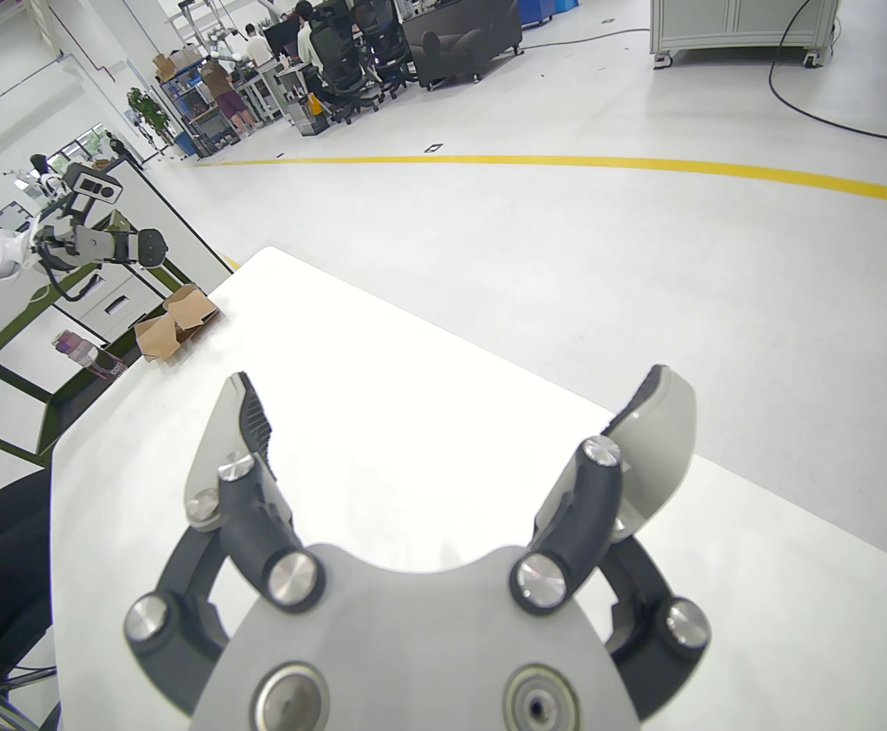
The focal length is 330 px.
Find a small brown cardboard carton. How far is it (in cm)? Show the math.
Location: (189, 308)
Edge pixels: (141, 351), (204, 294)
Size in the image = √((204 - 141)² + (351 - 294)²) = 85 px
Physical size ≈ 14.8 cm
Distance from the camera = focal length × physical size / size in the image = 330 × 14.8 / 85 = 57.5 cm
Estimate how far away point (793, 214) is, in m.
1.028
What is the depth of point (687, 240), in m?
1.120
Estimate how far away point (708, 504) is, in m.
0.208
